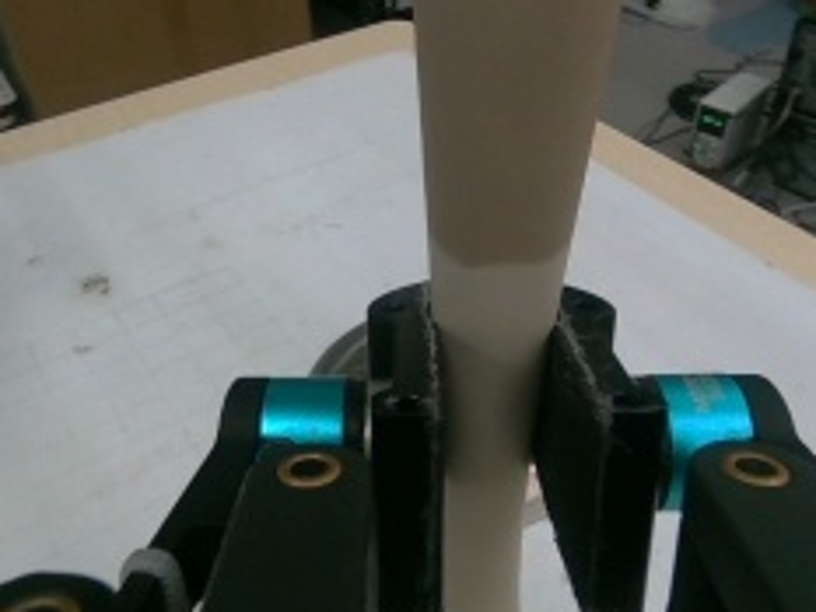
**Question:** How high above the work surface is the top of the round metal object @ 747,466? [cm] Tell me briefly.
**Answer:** Its top is 22.2 centimeters up.

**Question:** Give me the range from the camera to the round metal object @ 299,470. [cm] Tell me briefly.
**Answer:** Looks like 8.0 centimeters.

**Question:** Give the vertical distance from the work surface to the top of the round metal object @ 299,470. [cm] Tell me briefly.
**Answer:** Its top is 22.3 centimeters up.

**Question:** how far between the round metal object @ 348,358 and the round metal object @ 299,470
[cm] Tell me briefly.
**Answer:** About 31.9 centimeters.

